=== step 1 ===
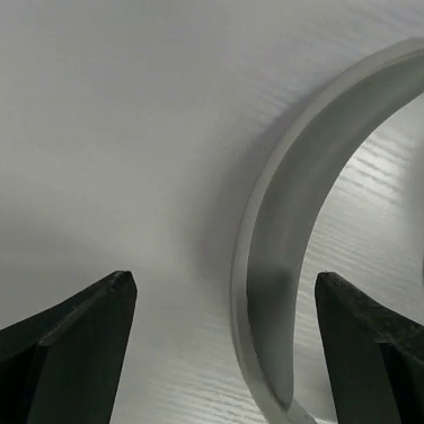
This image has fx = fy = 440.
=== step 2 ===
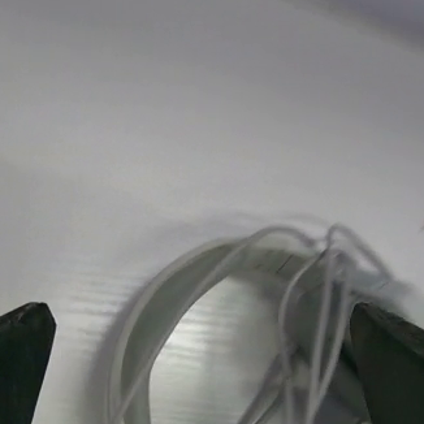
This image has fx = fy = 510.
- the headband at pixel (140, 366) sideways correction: left 3.8 cm
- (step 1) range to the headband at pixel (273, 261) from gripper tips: 2.7 cm
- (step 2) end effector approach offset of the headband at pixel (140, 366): 5.1 cm
